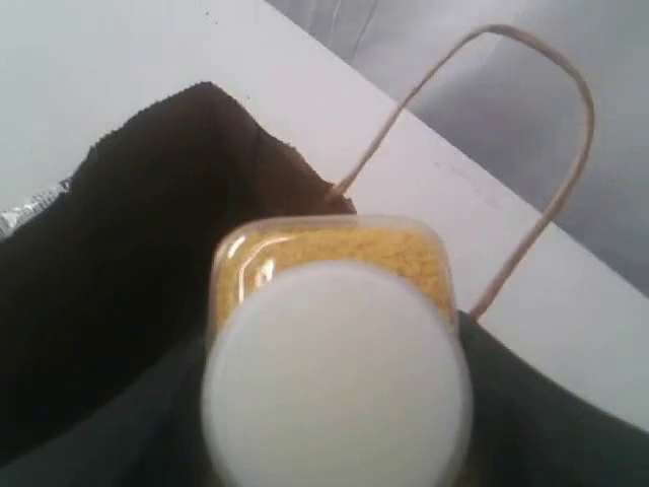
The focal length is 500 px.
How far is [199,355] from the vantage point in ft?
0.321

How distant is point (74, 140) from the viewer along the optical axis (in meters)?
0.468

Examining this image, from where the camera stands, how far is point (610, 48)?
0.495 m

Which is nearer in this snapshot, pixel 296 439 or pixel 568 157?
pixel 296 439

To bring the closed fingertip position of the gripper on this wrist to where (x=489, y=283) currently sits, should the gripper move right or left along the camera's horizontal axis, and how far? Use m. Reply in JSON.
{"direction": "right", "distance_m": 0.171}

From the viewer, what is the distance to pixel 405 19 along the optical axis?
0.629m

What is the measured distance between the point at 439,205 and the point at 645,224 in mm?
249

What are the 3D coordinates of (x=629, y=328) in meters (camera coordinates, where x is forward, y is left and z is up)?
(0.543, -0.329, -0.114)

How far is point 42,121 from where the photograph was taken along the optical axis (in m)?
0.469

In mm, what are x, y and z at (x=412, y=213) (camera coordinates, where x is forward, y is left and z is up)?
(538, -96, 9)

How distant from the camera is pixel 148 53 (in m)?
0.543

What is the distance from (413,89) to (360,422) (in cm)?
64.1

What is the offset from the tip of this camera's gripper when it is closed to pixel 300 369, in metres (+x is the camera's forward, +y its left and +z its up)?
(-0.043, 0.005, 0.011)

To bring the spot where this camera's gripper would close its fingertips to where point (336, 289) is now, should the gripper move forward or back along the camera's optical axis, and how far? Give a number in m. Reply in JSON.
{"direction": "back", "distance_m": 0.038}

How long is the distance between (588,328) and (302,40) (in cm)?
46.2

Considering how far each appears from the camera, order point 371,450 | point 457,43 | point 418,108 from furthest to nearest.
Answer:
point 418,108
point 457,43
point 371,450

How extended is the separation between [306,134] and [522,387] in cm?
48.5

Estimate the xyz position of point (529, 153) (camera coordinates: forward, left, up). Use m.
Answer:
(0.626, -0.257, 0.085)

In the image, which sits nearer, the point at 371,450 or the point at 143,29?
the point at 371,450

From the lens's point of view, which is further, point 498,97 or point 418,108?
point 418,108

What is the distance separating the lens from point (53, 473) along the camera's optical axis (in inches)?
2.48

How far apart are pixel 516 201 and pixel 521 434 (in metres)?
0.554

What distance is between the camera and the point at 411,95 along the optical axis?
26.61 inches

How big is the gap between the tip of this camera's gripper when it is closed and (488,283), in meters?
0.436

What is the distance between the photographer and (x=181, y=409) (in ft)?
0.283

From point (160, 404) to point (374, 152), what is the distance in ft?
1.644

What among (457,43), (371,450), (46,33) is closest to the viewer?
(371,450)
